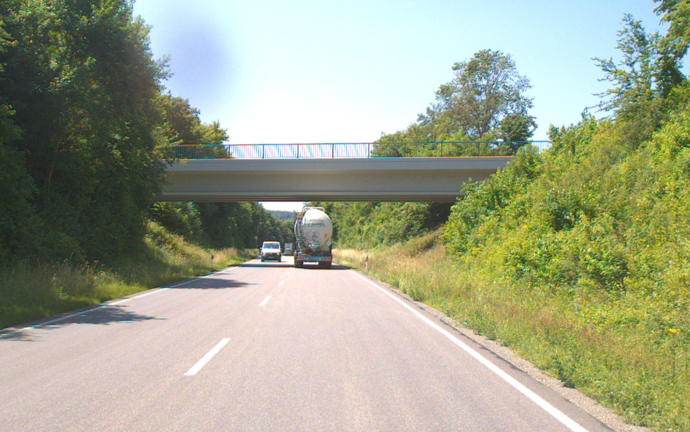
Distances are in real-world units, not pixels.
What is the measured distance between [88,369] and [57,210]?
24.9 m

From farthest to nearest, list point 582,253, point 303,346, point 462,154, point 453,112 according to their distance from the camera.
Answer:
point 453,112 → point 462,154 → point 582,253 → point 303,346

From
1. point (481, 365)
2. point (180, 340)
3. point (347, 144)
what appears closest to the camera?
point (481, 365)

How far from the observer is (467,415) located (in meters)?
7.80

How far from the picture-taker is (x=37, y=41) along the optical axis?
34415 millimetres

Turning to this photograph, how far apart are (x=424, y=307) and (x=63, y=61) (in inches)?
784

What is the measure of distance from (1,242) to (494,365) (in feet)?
73.7

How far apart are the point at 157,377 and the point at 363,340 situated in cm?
459

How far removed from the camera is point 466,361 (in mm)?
11407

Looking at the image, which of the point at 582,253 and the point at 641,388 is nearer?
the point at 641,388

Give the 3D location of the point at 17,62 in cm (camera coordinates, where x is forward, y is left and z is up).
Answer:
(3136, 1188, 529)

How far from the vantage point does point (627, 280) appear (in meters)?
20.7

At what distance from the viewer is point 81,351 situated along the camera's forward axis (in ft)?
40.7

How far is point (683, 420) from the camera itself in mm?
7302

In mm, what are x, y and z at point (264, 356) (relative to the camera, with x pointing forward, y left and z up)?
(11799, 1117, -1846)

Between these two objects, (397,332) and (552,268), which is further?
(552,268)

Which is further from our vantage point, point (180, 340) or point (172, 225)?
point (172, 225)

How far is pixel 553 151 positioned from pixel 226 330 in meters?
37.1

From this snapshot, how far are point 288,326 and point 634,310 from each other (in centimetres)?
796

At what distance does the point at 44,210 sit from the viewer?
34.1m

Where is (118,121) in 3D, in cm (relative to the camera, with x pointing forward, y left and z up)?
(3771, 993, 390)

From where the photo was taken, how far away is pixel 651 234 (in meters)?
23.1

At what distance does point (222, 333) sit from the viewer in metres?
14.8
